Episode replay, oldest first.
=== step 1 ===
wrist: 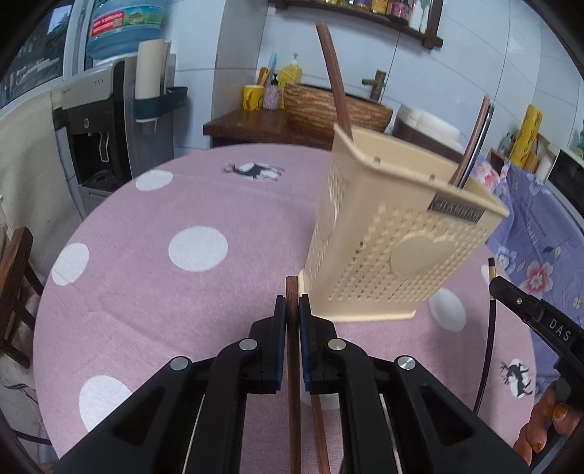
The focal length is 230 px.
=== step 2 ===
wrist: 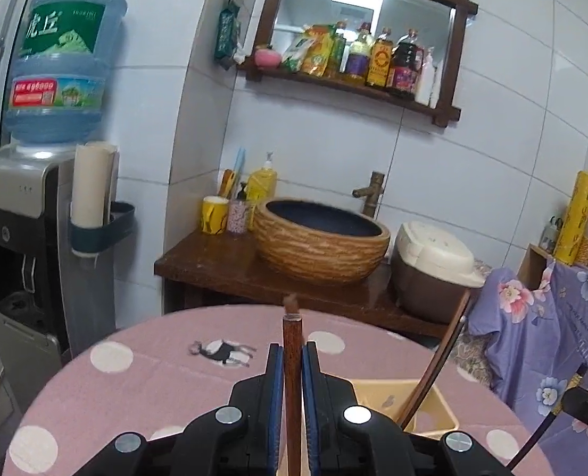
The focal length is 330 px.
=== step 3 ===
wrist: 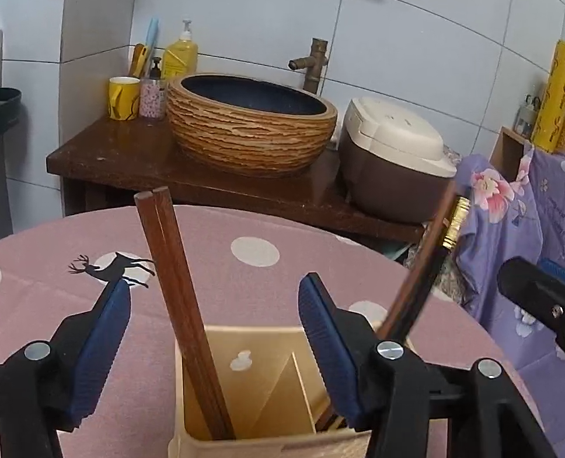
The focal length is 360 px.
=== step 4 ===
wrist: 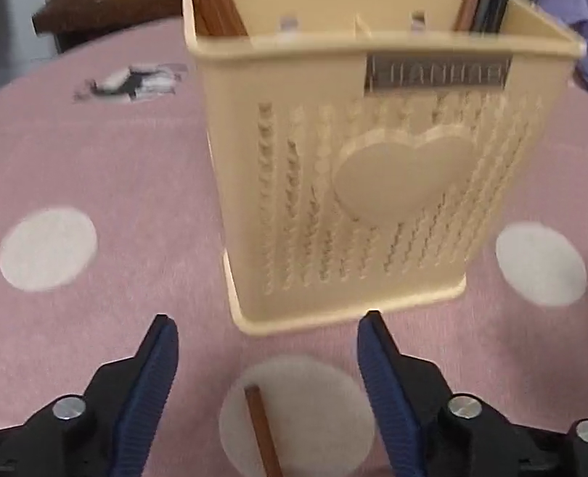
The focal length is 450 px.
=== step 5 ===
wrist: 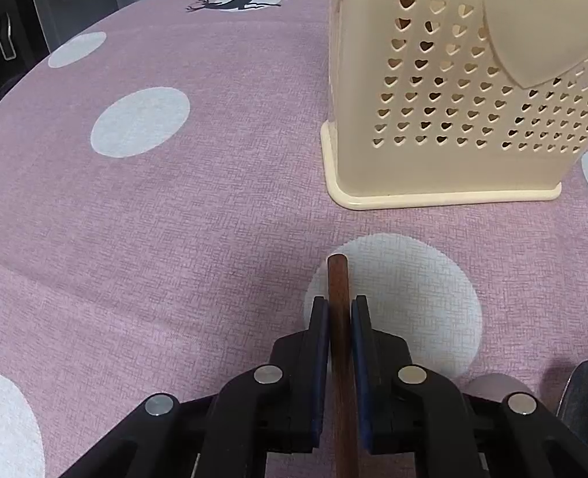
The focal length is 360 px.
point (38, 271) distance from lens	14.6 cm.
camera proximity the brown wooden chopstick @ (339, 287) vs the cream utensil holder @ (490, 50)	The cream utensil holder.
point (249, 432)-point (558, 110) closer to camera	Point (249, 432).
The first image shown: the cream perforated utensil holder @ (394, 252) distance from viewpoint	13.4 cm.
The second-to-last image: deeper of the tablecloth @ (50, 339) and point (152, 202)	Point (152, 202).
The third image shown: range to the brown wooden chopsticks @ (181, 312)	16.4 cm.
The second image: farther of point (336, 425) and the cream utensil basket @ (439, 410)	The cream utensil basket @ (439, 410).
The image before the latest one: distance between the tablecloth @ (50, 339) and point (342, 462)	16.4 cm.
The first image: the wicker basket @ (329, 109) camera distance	54.1 cm.
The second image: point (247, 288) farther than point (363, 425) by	68.8 cm.
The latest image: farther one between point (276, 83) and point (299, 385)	Point (276, 83).
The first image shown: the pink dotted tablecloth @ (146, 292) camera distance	18.5 cm.
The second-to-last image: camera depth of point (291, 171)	14.5 cm.
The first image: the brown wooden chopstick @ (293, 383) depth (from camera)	10.8 cm.
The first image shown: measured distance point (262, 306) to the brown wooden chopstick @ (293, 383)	10.2 cm.
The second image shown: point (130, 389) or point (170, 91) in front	Point (130, 389).
